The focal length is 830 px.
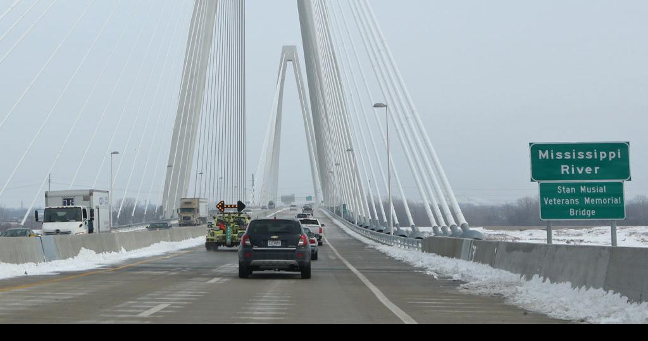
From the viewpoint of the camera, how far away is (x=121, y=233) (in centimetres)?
3544

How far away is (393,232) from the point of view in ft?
175

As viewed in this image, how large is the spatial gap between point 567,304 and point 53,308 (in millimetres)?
7699

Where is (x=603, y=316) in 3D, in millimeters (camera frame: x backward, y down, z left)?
(-11203, 1964, -3762)

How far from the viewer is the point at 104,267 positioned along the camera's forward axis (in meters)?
25.5

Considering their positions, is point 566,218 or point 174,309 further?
point 566,218

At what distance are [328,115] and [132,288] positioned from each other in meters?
58.9

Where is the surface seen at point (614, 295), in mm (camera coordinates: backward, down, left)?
(-11852, 1780, -4133)

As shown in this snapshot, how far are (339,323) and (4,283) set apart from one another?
1089 centimetres

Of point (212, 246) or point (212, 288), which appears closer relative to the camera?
point (212, 288)

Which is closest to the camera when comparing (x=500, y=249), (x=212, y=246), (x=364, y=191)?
(x=500, y=249)

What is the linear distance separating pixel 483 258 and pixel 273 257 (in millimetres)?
5971

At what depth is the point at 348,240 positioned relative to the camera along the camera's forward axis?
57156 mm

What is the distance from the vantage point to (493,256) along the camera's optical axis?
68.9ft

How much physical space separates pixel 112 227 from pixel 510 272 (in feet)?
188

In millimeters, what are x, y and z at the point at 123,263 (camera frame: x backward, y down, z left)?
(-27531, 3088, 6627)

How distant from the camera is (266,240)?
1998 cm

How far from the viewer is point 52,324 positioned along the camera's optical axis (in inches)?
391

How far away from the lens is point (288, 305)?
1284 centimetres

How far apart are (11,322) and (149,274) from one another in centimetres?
1127

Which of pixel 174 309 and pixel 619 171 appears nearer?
pixel 174 309

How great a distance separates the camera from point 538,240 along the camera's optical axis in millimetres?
55781

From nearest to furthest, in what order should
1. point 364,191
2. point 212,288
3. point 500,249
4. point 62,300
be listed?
point 62,300 < point 212,288 < point 500,249 < point 364,191
